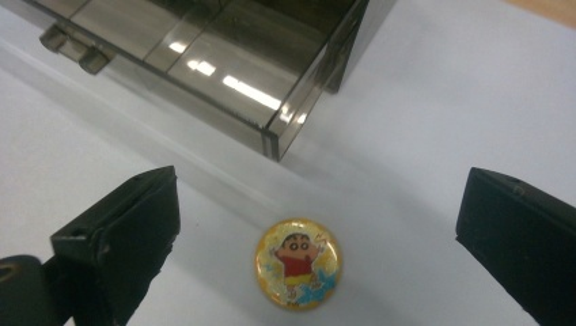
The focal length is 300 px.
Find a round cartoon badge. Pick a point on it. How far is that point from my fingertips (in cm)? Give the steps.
Where the fingertips would meet: at (310, 185), depth ≈ 11.2 cm
Round cartoon badge: at (299, 258), depth ≈ 15.0 cm
Forward = object depth − fingertip depth = 15.0 − 11.2 = 3.8 cm
Right of the fingertips ≈ -0.3 cm
Down from the fingertips ≈ 4.0 cm
Distance = √(forward² + right² + down²) = √(3.8² + (-0.3)² + 4.0²) = 5.5 cm
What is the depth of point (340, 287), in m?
0.151
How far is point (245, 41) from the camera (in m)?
0.203
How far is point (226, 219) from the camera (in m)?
0.161
